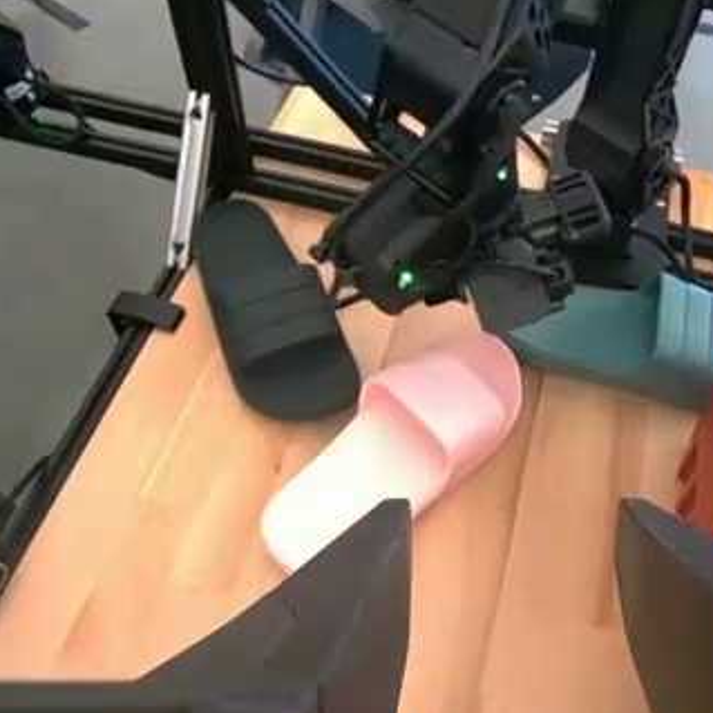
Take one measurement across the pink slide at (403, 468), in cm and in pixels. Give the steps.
Physical span ≈ 9.0 cm
Endpoints: (357, 413), (430, 501)
Apparent span = sqrt((430 - 357)^2 + (501 - 413)^2) = 114 px
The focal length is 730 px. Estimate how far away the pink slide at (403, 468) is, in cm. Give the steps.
Depth = focal length * physical span / apparent span = 730 * 9.0 / 114 = 57.6 cm
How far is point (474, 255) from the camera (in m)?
0.455
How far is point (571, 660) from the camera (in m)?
0.508
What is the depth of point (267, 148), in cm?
74.2
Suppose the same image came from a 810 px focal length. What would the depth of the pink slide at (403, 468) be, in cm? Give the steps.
Depth = focal length * physical span / apparent span = 810 * 9.0 / 114 = 63.9 cm
